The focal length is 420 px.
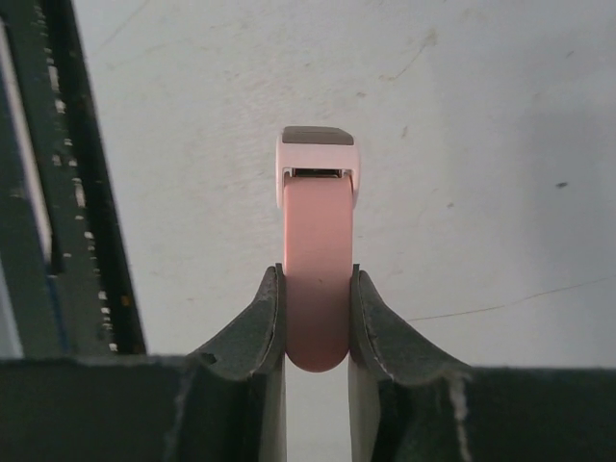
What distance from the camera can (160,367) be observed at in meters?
0.04

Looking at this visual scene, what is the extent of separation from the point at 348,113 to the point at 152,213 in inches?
6.98

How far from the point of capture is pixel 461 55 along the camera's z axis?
238 millimetres

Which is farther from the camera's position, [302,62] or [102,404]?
[302,62]

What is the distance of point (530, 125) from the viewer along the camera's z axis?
0.23m

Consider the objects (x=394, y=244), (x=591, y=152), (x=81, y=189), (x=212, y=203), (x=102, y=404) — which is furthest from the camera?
(x=81, y=189)

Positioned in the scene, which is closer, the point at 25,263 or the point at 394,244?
the point at 394,244

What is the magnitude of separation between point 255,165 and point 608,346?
24.9 cm

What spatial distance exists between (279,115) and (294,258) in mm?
179

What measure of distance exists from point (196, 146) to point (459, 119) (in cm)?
18.7

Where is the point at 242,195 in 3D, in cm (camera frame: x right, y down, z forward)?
(-4.8, -2.6, 30.5)

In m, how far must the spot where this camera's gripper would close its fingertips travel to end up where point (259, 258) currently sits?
0.16

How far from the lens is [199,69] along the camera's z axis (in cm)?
30.4

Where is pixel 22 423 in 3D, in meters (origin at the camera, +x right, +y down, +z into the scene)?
(-0.022, 0.015, 0.032)

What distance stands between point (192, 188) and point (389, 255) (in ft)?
0.52

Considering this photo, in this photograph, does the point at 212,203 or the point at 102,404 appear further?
the point at 212,203

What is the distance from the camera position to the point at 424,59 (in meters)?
0.25

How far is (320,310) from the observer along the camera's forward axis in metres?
0.13

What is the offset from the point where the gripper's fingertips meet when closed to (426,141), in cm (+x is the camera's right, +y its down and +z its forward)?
(6.8, -7.2, 10.3)

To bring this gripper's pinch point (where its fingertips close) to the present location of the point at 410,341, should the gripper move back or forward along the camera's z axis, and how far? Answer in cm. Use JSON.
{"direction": "back", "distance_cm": 6.5}

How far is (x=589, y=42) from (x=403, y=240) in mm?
149

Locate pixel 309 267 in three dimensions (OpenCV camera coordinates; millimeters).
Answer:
(1, 11, 130)

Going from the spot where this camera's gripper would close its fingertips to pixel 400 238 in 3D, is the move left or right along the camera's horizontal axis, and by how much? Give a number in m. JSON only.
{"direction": "right", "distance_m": 0.055}

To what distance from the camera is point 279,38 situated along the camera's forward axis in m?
0.28

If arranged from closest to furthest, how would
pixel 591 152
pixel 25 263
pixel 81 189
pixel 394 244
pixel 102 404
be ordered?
1. pixel 102 404
2. pixel 591 152
3. pixel 394 244
4. pixel 81 189
5. pixel 25 263

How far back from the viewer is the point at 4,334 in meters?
0.42

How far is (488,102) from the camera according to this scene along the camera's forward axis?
0.24 meters
